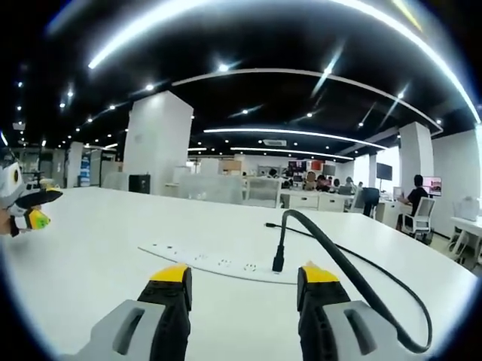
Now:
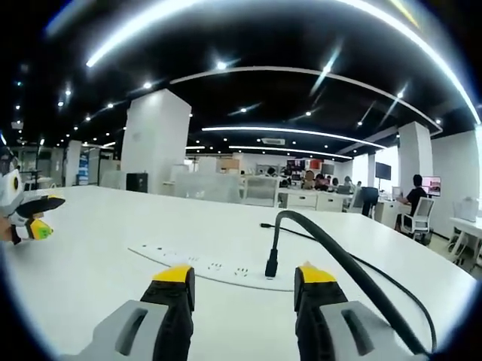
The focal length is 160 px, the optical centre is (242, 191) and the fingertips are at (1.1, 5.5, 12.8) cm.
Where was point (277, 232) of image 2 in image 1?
[283, 229]
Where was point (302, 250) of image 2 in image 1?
[305, 250]
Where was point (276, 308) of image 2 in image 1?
[281, 302]
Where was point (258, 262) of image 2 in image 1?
[265, 259]
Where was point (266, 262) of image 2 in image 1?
[273, 258]
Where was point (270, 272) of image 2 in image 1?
[277, 267]
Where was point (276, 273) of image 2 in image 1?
[282, 268]
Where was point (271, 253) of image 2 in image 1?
[278, 249]
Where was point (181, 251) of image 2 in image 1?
[190, 249]
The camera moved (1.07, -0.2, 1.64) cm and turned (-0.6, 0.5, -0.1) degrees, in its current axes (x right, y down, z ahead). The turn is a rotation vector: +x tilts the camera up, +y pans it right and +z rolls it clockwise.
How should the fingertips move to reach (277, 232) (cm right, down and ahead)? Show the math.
In image 1: (283, 229)
Lens distortion: small
Corrected for the turn = (283, 229) rotated by (0.6, -0.5, 0.1) degrees = (281, 227)
Shift in y = 227 - 232 = -5 px, too small to triangulate
Depth ≈ 19.5 cm
Right of the camera ≈ 4.3 cm
Down from the camera ≈ 5.3 cm
Offset = (right, down, depth) - fingertips = (4.3, 5.3, 19.5) - (1.1, 5.5, 12.8) = (3.2, -0.2, 6.7) cm
Would the fingertips close on that exact spot? no
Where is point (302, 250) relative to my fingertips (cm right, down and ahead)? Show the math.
In image 1: (305, 250)
Lens distortion: small
Corrected for the turn = (305, 250) rotated by (0.6, -0.5, 0.1) degrees = (303, 248)
Shift in y = 248 - 250 = -2 px, too small to triangulate
Depth ≈ 30.6 cm
Right of the camera ≈ 12.6 cm
Down from the camera ≈ 12.7 cm
Offset = (right, down, depth) - fingertips = (12.6, 12.7, 30.6) - (1.1, 5.5, 12.8) = (11.5, 7.2, 17.8) cm
Would the fingertips close on that exact spot? no
